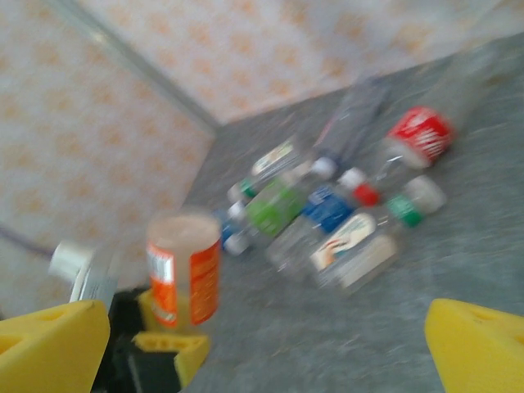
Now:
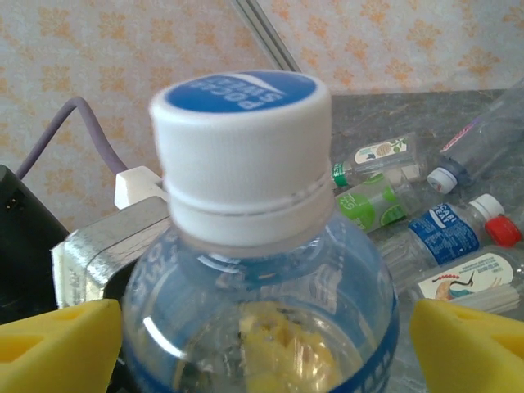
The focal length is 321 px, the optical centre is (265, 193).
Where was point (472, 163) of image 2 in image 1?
[344, 148]
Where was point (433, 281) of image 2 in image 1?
[320, 250]
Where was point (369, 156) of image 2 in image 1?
[266, 164]
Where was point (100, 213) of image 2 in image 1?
[33, 289]
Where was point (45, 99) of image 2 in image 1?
out of view
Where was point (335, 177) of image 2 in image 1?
[244, 191]
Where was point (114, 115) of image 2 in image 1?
[26, 190]
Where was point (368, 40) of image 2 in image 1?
[246, 68]
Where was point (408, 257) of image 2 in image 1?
[305, 238]
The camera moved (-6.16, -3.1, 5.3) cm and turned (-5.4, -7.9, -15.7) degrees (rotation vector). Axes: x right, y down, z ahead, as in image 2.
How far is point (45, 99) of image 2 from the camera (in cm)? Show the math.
Match in image 1: out of view, so can't triangulate
Depth by eye: about 56.2 cm
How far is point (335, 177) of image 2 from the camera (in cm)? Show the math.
Match in image 1: (244, 191)
Lens distortion: small
Without the rotation = (244, 191) rotated by (5.4, 7.9, 15.7) degrees = (293, 161)
Shift in x = 293 - 335 = -42 px
Pixels from centre = 293 - 265 = 28 px
Depth = (focal length * move right - pixels from centre * move ahead) / shift = (321 * (-6.16) - 28 * 5.3) / (-42) = (-1977.36 - 148.4) / (-42) = -2125.76 / (-42) = 50.6 cm
